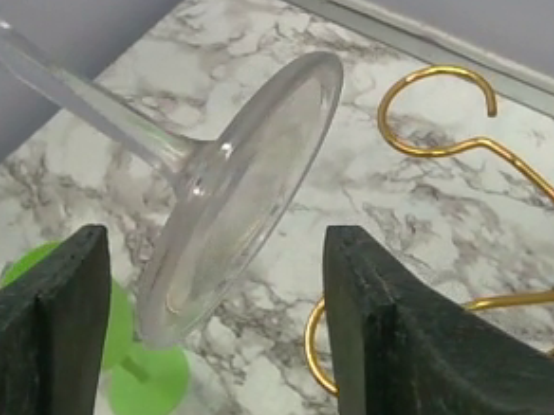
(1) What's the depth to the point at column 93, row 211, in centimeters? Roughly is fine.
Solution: 78 cm
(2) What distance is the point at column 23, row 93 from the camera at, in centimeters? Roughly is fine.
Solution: 89 cm
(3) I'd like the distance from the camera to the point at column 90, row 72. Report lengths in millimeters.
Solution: 935 mm
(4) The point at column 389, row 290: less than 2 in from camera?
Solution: no
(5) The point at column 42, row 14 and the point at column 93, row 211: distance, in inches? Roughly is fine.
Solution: 10 in
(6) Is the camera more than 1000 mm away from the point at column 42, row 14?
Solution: no
